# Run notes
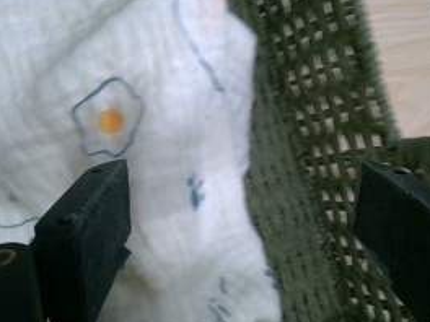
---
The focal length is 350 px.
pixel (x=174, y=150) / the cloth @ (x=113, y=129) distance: 2.4 cm
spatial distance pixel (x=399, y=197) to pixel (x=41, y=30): 13.5 cm
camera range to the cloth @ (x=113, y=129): 13.0 cm
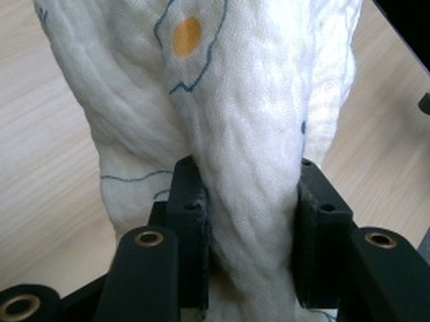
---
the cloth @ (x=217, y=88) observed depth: 7.9 cm
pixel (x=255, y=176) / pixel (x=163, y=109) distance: 3.4 cm
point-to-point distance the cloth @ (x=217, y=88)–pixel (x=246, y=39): 1.2 cm
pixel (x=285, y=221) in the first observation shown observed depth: 21.0 cm
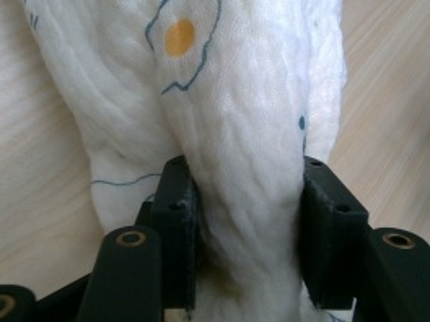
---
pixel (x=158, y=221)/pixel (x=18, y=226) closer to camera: pixel (x=158, y=221)
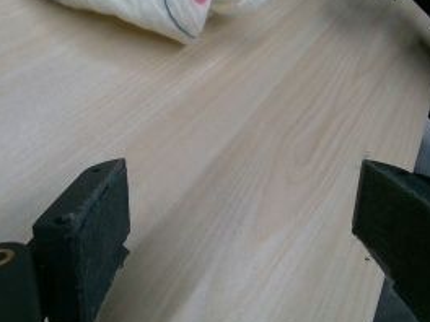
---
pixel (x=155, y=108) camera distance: 15.9 cm
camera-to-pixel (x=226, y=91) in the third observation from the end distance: 7.8 cm
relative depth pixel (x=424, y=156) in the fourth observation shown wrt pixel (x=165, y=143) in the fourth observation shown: 132.0 cm
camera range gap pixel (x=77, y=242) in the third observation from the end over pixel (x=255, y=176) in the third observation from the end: 17.9 cm
